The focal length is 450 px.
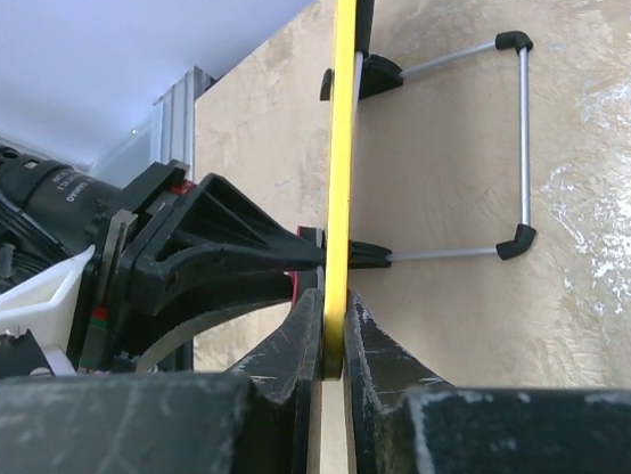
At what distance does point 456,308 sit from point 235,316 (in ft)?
0.44

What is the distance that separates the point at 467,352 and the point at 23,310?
223mm

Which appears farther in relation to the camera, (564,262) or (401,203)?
(401,203)

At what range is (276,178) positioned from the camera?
42.9 centimetres

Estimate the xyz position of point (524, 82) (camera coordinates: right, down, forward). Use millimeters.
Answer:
(136, -101, 286)

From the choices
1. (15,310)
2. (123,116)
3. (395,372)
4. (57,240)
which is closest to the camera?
(395,372)

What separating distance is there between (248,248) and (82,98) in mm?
537

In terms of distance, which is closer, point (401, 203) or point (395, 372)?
point (395, 372)

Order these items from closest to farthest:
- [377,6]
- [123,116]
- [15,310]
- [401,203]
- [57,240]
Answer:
[15,310], [57,240], [401,203], [377,6], [123,116]

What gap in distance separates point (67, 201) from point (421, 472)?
0.20 meters

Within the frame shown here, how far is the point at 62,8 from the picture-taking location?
50.9cm

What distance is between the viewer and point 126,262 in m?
0.16

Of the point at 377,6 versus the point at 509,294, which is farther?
the point at 377,6

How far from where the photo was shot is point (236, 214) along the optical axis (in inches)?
9.88

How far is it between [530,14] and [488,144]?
0.10 m

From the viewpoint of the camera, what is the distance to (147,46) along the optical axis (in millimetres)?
562

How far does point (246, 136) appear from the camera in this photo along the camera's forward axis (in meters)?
0.48

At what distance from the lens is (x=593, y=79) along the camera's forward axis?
10.17 inches

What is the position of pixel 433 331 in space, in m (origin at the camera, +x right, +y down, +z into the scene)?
(0.075, 0.060, 0.281)

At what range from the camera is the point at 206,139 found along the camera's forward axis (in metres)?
0.54

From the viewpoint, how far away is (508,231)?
0.27 m

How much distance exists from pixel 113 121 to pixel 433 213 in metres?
0.55

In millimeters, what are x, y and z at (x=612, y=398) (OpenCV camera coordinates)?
(23, 12, 33)
